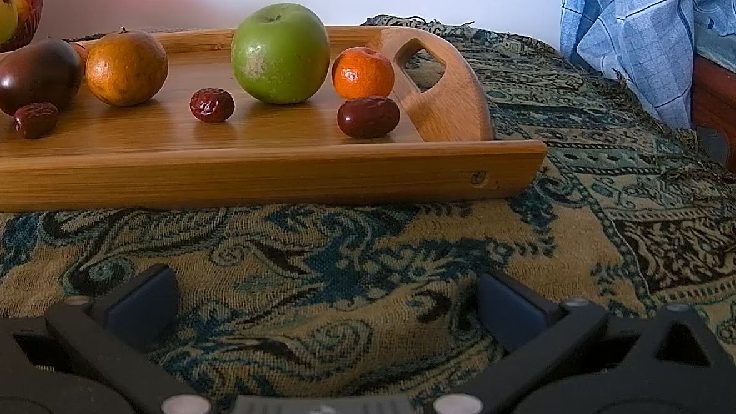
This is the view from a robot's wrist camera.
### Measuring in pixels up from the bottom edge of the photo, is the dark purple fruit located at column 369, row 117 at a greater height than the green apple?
No

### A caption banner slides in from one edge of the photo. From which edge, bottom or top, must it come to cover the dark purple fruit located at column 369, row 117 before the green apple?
Bottom

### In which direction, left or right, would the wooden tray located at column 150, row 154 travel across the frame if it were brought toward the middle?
Right

